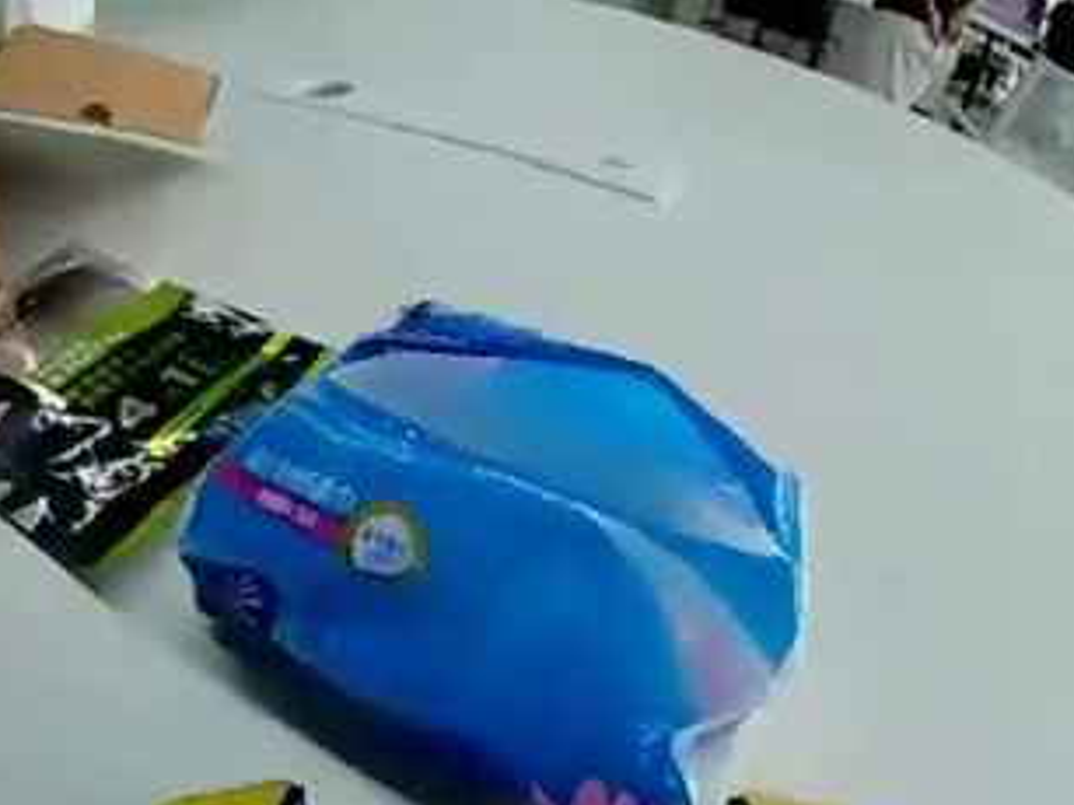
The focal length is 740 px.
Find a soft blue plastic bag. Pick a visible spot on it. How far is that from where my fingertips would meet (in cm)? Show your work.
Where the fingertips would meet: pixel (576, 751), depth ≈ 12.8 cm
Soft blue plastic bag: pixel (481, 526), depth ≈ 14.1 cm
Ahead = object depth - fingertip depth = 14.1 - 12.8 = 1.3 cm
Right of the fingertips ≈ -1.8 cm
Down from the fingertips ≈ -4.1 cm
Straight-line distance = √(ahead² + right² + down²) = √(1.3² + (-1.8)² + (-4.1)²) = 4.7 cm
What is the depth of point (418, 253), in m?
0.32
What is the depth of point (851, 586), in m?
0.22
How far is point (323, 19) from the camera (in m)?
0.65
